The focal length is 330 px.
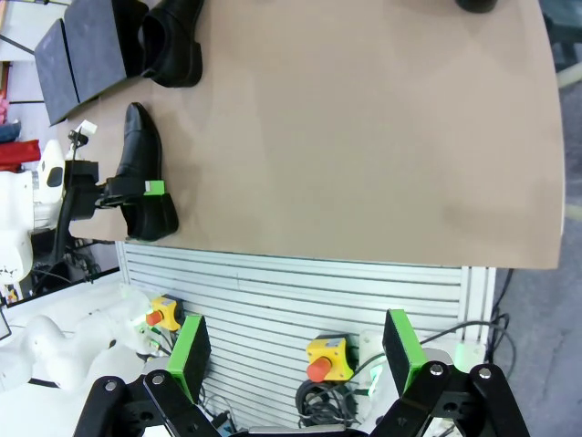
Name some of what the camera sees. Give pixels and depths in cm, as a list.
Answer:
- stand [82,50]: 55.7 cm
- shoe [171,41]: 43.3 cm

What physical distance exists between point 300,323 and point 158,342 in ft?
1.632

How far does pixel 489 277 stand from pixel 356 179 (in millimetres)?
288

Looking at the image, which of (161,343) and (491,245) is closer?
(491,245)

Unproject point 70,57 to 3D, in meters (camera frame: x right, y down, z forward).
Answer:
(-0.511, -0.379, 0.586)

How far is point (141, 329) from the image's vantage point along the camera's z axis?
87.6cm

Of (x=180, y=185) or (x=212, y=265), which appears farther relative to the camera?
(x=212, y=265)

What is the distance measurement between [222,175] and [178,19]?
269mm

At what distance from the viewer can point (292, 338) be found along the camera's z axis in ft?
2.302

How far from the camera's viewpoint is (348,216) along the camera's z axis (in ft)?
1.437

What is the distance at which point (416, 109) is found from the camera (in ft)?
1.200

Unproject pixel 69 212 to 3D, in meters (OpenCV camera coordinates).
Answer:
(-0.322, -0.011, 0.410)

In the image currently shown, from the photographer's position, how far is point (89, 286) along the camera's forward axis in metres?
1.984

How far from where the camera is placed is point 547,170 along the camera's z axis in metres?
0.298

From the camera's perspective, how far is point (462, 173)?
0.353 meters

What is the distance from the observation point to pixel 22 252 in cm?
37.5

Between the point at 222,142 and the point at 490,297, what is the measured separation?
51.4 cm

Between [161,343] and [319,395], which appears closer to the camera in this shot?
[319,395]
